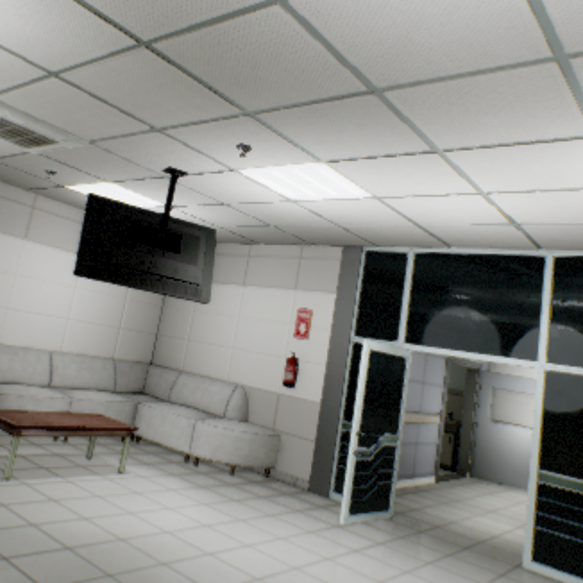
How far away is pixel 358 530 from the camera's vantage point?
6.42m

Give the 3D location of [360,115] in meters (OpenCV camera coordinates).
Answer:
(0.45, -1.20, 3.82)

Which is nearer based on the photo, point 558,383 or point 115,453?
point 558,383

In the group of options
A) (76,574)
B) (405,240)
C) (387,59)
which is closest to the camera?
(387,59)

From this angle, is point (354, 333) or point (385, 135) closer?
point (385, 135)

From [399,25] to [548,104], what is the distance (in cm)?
113

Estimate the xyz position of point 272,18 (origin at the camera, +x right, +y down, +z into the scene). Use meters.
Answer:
(-0.10, -1.40, 2.80)

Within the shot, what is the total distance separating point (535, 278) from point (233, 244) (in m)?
4.57

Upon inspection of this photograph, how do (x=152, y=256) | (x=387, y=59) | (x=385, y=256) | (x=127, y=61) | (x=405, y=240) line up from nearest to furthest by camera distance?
(x=387, y=59) → (x=127, y=61) → (x=152, y=256) → (x=405, y=240) → (x=385, y=256)

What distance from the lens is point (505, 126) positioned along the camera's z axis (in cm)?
370

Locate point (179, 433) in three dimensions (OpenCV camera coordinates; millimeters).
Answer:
(-1588, 1935, 8032)

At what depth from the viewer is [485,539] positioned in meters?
7.20

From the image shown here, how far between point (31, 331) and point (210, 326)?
109 inches

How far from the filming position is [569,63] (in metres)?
2.93

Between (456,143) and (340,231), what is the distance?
3289 mm

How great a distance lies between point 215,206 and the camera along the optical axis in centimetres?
699

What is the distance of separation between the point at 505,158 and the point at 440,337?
11.0 feet

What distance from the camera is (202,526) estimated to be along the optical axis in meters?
5.41

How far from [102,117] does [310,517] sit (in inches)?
184

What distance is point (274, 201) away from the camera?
6.32m

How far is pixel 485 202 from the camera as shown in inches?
209

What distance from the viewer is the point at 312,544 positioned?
5583 mm

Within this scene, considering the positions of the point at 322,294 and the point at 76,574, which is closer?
the point at 76,574
